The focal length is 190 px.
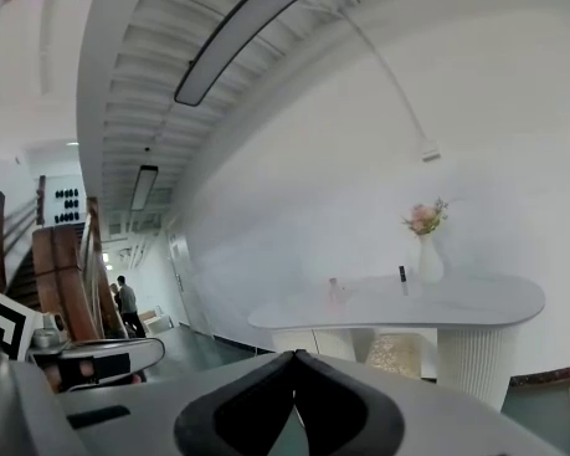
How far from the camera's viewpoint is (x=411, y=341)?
0.732 m

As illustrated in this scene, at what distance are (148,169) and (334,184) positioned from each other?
1922 millimetres

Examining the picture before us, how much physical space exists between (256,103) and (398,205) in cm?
143.5

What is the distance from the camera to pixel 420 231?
1.996ft

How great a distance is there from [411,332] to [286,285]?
3.009 ft

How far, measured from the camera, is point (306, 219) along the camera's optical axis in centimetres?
124.4

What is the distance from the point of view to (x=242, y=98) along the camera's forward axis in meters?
1.653

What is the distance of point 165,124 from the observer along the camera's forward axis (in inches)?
66.23

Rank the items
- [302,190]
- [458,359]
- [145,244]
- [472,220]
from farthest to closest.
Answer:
1. [145,244]
2. [302,190]
3. [472,220]
4. [458,359]

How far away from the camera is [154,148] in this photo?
1.939 m

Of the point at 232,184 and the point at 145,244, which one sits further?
the point at 145,244

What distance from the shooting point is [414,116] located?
2.554 feet

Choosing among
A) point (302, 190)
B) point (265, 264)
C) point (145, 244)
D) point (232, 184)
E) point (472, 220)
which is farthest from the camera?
point (145, 244)

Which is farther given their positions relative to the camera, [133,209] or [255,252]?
[133,209]

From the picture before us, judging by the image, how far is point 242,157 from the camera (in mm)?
1662

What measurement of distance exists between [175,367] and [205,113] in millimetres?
2918

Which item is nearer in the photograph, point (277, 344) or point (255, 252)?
point (277, 344)

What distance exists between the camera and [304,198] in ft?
4.074

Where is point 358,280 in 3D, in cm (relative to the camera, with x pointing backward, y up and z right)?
(-99.4, -29.3, 42.0)

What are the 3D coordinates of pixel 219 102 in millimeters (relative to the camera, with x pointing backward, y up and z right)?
(-1670, 1234, -644)

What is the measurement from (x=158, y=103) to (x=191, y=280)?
7.664ft

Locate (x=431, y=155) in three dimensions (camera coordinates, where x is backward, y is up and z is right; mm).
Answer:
(-719, 359, 667)

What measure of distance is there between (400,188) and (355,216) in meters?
0.284
